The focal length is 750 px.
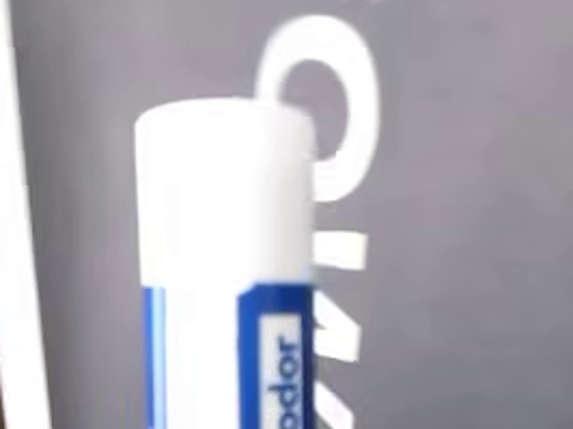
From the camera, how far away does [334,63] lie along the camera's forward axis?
154 millimetres

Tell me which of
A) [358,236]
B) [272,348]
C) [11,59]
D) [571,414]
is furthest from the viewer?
[11,59]

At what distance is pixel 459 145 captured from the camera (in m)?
0.131

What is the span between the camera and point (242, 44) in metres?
0.179

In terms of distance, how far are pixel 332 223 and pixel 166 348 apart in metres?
0.078

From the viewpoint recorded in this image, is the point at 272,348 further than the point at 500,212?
No

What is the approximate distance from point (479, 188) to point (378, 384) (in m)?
0.050

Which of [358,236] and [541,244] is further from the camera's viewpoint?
[358,236]

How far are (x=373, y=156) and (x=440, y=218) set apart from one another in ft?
0.065

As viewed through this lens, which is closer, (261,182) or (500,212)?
(261,182)

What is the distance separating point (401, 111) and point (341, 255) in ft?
0.114

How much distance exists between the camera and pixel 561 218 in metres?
0.117

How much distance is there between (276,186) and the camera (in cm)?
9.0

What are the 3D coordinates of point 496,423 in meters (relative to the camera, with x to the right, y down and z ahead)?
(0.038, 0.037, 0.132)

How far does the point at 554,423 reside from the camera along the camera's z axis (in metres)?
0.122

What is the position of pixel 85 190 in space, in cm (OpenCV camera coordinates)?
(-7.2, -0.9, 26.9)

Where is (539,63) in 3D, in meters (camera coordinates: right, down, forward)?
(0.038, -0.022, 0.117)

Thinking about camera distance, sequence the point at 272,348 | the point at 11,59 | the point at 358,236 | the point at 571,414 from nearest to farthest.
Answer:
1. the point at 272,348
2. the point at 571,414
3. the point at 358,236
4. the point at 11,59

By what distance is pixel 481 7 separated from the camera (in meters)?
0.125

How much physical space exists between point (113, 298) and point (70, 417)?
0.096 meters

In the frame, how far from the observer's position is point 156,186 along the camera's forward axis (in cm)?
9.1

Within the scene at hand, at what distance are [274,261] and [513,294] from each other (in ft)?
0.179

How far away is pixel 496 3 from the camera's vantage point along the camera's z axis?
0.123m
